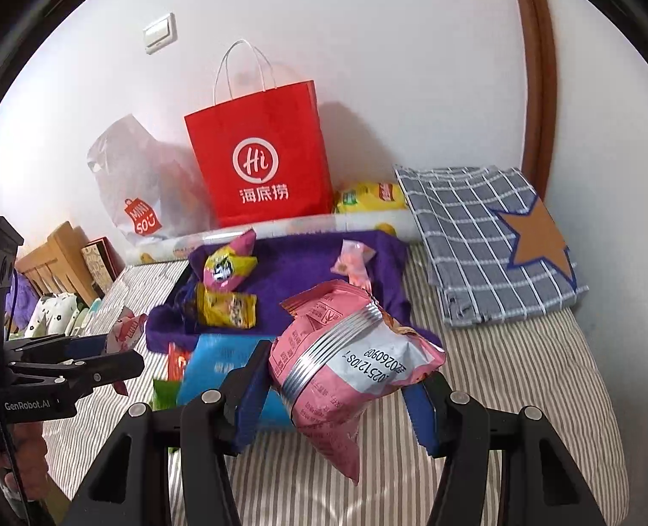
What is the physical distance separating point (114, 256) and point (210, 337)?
804mm

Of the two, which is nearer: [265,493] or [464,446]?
[464,446]

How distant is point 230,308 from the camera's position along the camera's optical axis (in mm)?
315

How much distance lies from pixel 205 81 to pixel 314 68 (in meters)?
0.231

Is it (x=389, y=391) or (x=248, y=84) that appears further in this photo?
(x=248, y=84)

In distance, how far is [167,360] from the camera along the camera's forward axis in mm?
303

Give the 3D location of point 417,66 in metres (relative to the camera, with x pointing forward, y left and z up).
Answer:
(0.379, -0.172, 0.384)

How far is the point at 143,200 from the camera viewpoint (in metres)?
0.428

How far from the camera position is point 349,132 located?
1.584 ft

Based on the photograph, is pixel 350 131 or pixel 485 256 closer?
pixel 485 256

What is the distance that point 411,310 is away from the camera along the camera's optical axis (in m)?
0.321

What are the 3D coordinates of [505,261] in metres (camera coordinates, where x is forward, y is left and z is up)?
(0.317, -0.262, 0.007)

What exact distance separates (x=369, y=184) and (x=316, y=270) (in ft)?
0.757

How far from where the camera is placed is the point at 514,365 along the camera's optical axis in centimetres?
22.6

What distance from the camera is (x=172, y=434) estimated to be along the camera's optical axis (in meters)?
0.059

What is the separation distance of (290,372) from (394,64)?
534mm

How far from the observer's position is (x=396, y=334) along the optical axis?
0.084 meters
